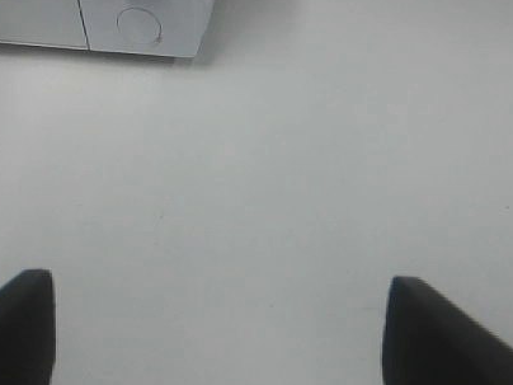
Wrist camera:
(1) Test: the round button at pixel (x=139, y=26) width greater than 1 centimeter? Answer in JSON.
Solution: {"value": true}
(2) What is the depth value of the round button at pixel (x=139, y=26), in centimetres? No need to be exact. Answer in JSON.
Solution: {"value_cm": 49}
